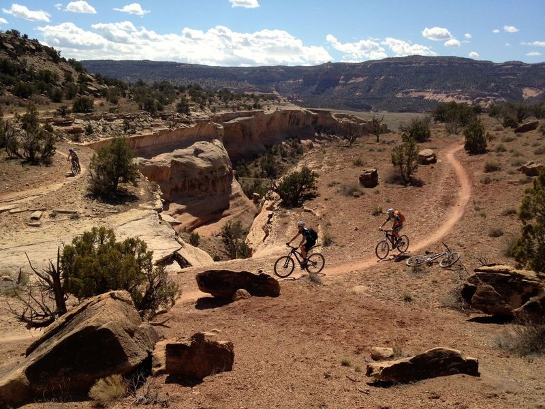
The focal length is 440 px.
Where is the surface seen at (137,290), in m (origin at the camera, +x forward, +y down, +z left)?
(9.41, 1.82, 2.86)

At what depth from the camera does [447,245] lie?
13453 mm

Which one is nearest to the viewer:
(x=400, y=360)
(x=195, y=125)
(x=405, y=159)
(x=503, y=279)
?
(x=400, y=360)

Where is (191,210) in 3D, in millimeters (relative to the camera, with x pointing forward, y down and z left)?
(29812, 435, 5476)

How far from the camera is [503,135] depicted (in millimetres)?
28188

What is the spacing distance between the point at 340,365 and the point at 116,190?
16125mm

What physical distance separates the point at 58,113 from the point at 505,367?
3023 centimetres

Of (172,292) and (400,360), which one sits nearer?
(400,360)

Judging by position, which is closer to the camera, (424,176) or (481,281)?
(481,281)

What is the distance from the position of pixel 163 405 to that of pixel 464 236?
38.4 ft

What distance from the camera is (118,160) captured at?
788 inches

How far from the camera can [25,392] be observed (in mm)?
5449

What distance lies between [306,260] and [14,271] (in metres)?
8.16

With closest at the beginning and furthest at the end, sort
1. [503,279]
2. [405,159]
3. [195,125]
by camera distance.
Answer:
1. [503,279]
2. [405,159]
3. [195,125]

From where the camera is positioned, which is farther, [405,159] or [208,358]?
[405,159]

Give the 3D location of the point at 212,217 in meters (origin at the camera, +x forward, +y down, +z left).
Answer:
(31.02, 0.93, 4.17)

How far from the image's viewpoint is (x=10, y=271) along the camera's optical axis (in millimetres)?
12391

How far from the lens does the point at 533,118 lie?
1479 inches

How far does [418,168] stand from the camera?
77.0 feet

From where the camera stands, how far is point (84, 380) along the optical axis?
556 cm

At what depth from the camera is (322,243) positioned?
1548cm

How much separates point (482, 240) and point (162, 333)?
400 inches

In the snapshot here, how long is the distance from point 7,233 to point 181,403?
12.6 meters
